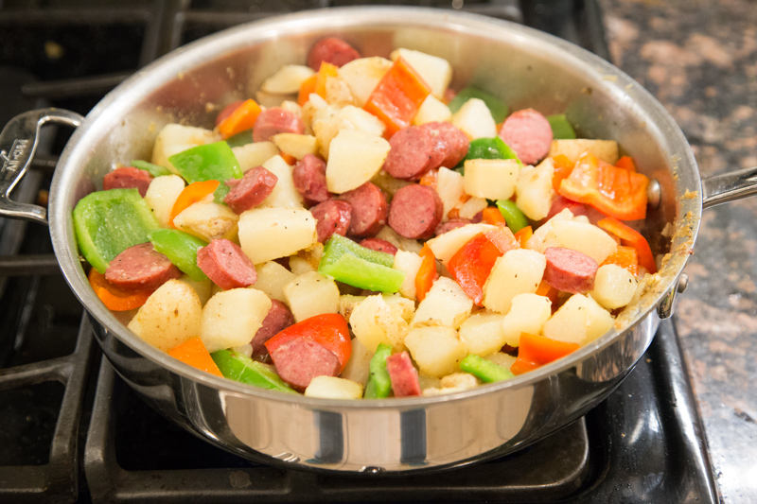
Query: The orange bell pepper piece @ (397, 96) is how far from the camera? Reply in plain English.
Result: Seen from the camera, the orange bell pepper piece @ (397, 96) lies at a depth of 48.8 centimeters.
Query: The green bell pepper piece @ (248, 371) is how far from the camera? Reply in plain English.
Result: Seen from the camera, the green bell pepper piece @ (248, 371) lies at a depth of 39.3 centimeters.
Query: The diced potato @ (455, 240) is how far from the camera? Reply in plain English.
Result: Seen from the camera, the diced potato @ (455, 240) lies at a depth of 42.4 centimeters.
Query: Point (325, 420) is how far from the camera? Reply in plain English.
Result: Seen from the camera, point (325, 420) lies at a depth of 34.5 centimeters.
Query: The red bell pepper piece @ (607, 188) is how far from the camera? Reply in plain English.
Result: Seen from the camera, the red bell pepper piece @ (607, 188) lies at a depth of 46.0 centimeters.
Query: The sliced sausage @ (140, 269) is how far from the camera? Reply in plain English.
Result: Seen from the camera, the sliced sausage @ (140, 269) lies at a depth of 41.7 centimeters.
